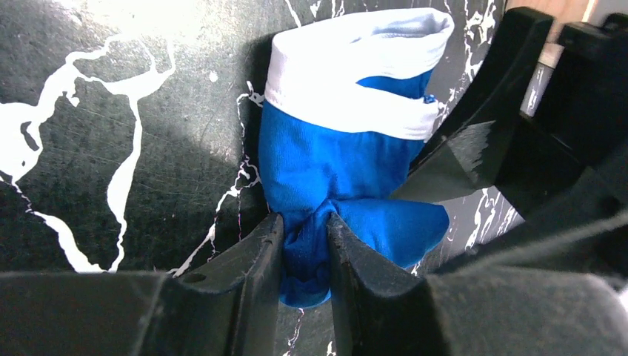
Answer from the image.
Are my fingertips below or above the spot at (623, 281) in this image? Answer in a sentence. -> The fingertips appear above the spot at (623, 281) in the image.
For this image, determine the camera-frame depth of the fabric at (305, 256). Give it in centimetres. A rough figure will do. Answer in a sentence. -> That's 13 cm.
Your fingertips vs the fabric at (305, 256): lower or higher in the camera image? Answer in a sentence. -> In the camera image, the fingertips appear higher than the fabric at (305, 256).
